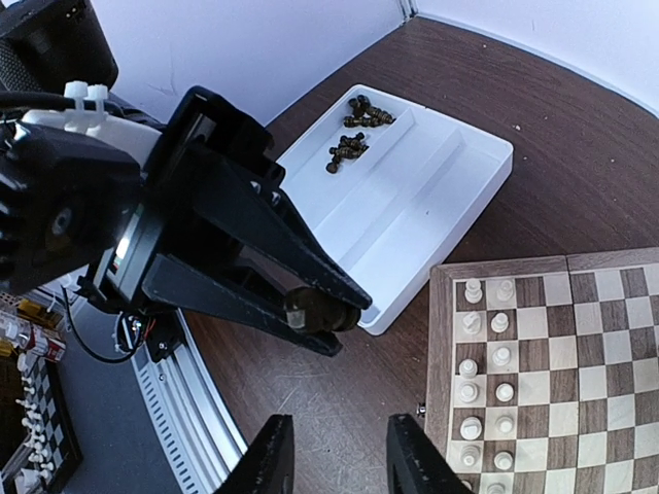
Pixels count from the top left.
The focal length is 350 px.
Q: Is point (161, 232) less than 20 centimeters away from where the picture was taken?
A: Yes
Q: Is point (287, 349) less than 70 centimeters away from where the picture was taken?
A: Yes
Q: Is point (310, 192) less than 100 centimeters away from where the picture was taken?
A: Yes
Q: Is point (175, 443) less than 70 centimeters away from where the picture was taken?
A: Yes
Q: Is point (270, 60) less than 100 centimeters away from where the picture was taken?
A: Yes
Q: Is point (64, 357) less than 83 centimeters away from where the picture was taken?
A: Yes
